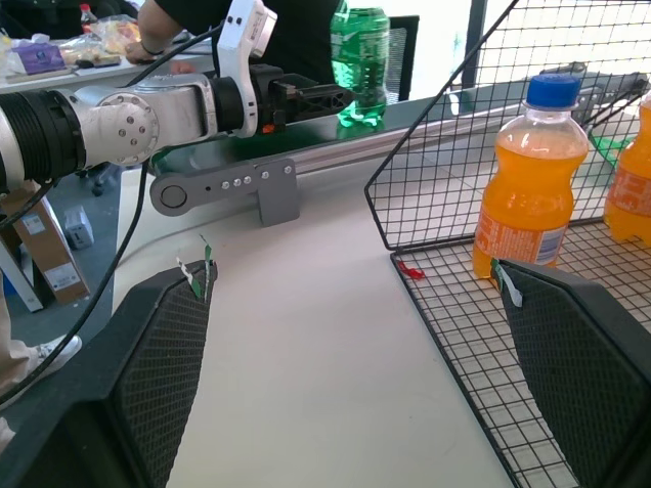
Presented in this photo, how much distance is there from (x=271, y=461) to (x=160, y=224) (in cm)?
30.4

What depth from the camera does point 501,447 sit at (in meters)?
0.220

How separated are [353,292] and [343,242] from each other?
73mm

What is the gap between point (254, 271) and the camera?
364mm

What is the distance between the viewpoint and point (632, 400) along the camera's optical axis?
0.058 m

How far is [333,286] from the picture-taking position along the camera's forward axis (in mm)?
340

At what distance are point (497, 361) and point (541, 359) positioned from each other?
0.208 metres

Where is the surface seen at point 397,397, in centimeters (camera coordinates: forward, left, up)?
(25.1, -4.5, -9.5)

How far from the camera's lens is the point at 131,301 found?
0.072 metres

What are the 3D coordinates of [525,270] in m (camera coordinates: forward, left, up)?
(0.086, -0.043, -0.006)

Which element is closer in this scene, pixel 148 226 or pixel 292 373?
pixel 292 373

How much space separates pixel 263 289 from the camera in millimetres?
343

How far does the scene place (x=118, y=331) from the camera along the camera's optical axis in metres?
0.065

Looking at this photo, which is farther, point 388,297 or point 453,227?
point 453,227

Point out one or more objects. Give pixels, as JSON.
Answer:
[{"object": "person", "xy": [177, 24]}]

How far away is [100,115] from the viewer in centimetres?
29.6

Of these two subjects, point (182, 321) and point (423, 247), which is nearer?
point (182, 321)

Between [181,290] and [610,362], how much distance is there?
2.95 inches
